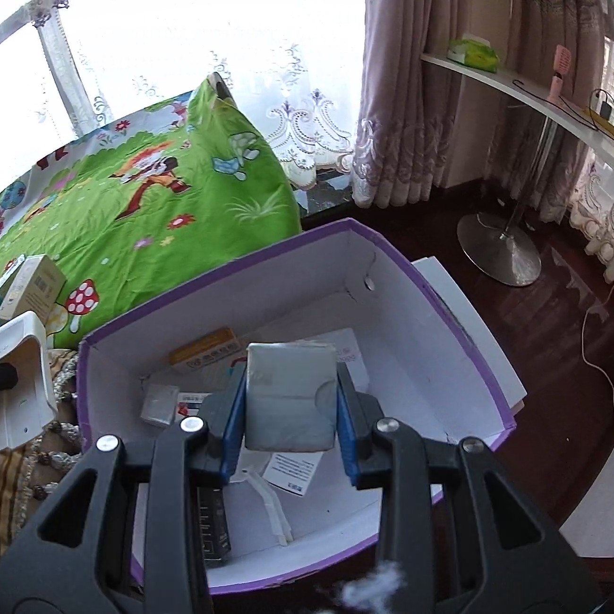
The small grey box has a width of 3.2cm.
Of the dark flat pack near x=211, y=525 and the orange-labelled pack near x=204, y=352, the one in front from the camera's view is the dark flat pack.
